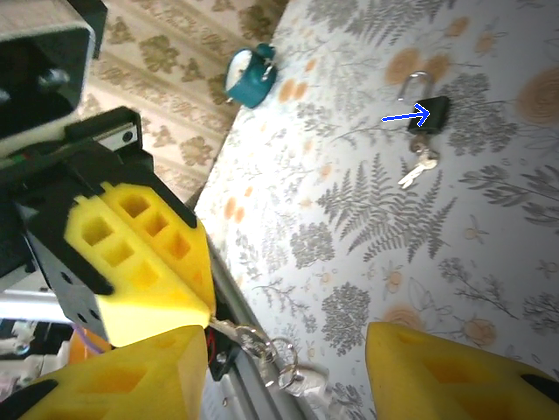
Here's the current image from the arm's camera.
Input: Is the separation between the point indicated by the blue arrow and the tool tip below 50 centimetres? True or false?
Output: True.
